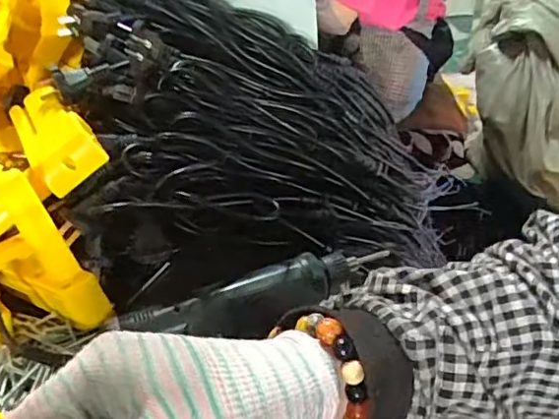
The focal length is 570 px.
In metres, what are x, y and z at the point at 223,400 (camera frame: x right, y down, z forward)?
(-0.020, 0.070, 0.206)

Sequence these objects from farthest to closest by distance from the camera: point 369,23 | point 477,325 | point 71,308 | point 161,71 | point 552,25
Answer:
point 552,25, point 369,23, point 161,71, point 71,308, point 477,325

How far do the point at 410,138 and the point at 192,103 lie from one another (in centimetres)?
99.3

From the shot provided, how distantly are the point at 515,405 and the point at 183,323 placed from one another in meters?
0.248

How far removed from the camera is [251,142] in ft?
1.651

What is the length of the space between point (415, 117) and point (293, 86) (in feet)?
3.008

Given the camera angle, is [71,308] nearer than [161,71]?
Yes

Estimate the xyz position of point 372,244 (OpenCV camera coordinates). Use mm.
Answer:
(92, 34, 558)

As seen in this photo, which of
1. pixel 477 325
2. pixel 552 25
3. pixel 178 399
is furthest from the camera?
pixel 552 25

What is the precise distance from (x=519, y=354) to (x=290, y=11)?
1.990 ft

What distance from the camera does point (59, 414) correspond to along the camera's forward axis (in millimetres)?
197

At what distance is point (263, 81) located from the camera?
0.561 m

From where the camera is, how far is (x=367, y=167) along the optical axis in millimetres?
557

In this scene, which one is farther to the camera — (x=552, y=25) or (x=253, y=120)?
(x=552, y=25)

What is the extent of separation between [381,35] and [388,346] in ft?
3.967

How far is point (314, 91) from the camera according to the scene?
0.587 m

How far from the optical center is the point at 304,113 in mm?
537

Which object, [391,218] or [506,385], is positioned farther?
[391,218]

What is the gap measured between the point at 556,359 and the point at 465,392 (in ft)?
0.203

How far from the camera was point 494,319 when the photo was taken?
0.993 feet

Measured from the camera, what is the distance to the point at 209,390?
206 mm

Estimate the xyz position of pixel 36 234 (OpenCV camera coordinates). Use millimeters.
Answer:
(-181, 19, 427)

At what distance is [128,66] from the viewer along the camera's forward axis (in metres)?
0.504
